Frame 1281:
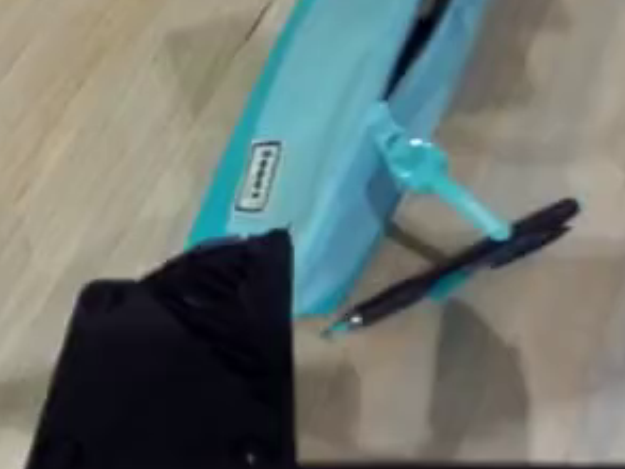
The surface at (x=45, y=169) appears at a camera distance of 36.4 centimetres.
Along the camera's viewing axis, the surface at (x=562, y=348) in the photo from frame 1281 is 38.1 centimetres out.
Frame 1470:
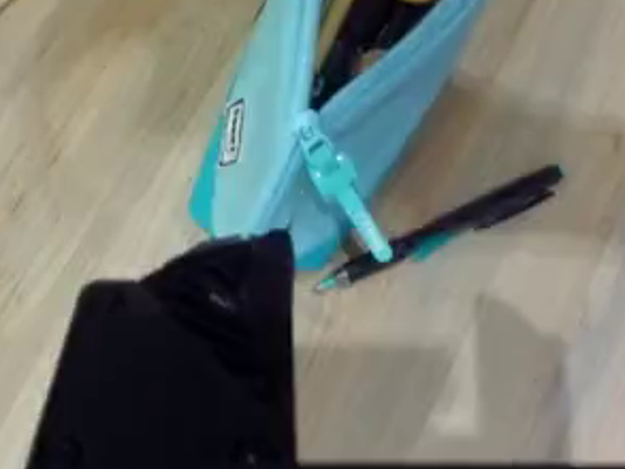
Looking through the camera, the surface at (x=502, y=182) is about 42.0 centimetres away.
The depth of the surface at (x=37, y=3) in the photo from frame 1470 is 43.4 centimetres.
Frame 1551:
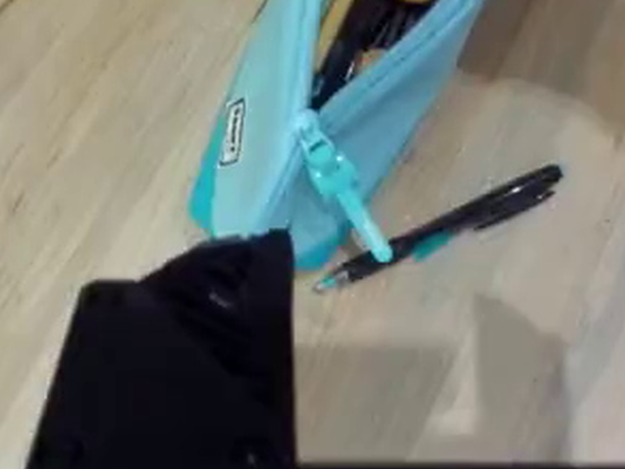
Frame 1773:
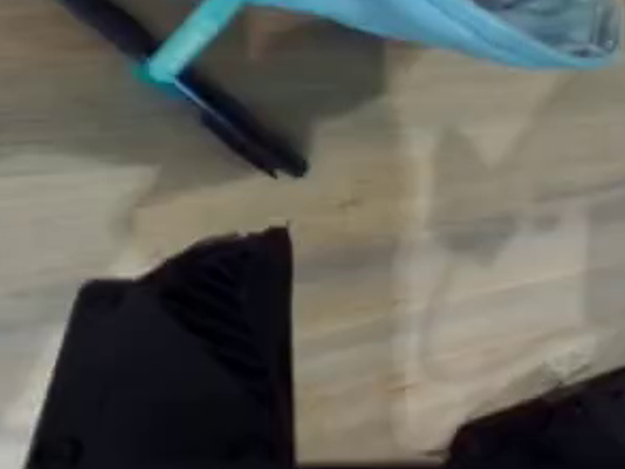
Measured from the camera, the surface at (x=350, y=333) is 40.9 centimetres away.
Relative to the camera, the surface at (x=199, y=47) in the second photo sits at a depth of 43.1 centimetres.
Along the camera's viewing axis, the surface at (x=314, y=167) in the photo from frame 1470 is 32.8 centimetres out.
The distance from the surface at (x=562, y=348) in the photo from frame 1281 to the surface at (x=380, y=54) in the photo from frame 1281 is 17.6 centimetres.
